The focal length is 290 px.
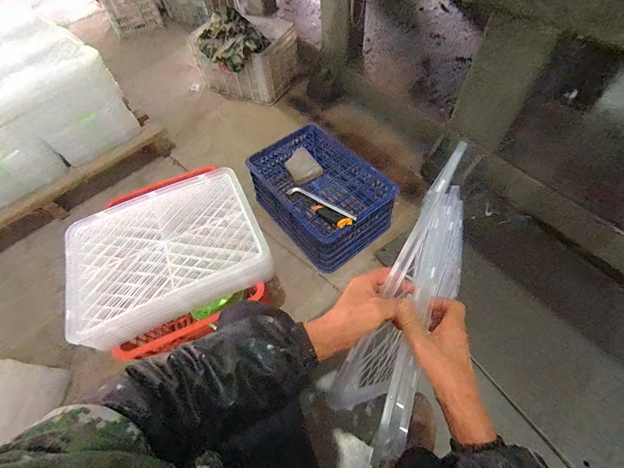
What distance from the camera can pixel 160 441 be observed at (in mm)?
275

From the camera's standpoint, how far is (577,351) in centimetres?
82.0

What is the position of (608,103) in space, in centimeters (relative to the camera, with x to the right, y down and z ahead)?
(152.1, -66.8, 149.1)

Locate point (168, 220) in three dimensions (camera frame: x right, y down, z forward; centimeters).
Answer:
(-34.6, -3.4, 69.9)

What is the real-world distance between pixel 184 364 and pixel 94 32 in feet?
8.064

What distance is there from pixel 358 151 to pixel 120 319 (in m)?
1.142

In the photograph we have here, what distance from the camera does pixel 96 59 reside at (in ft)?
3.298

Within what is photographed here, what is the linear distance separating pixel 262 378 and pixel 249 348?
1.44 inches

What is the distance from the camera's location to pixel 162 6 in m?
1.855

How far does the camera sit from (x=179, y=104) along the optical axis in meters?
1.551

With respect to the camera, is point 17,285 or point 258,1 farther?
point 258,1

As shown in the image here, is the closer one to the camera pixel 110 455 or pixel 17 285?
pixel 110 455

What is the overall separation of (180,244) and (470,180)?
94.6 centimetres

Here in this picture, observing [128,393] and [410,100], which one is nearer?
[128,393]

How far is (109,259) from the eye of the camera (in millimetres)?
652

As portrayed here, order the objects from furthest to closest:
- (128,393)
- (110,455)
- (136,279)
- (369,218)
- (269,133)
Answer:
(269,133)
(369,218)
(136,279)
(128,393)
(110,455)

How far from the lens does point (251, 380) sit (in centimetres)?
32.3

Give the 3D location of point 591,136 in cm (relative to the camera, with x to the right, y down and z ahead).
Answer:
(100.1, -35.0, 104.2)

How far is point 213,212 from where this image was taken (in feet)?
2.319

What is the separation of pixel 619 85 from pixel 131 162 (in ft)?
7.739

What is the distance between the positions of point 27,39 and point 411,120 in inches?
59.12

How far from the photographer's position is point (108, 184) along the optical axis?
4.101 feet

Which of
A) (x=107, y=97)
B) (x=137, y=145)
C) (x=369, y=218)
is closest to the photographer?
(x=369, y=218)
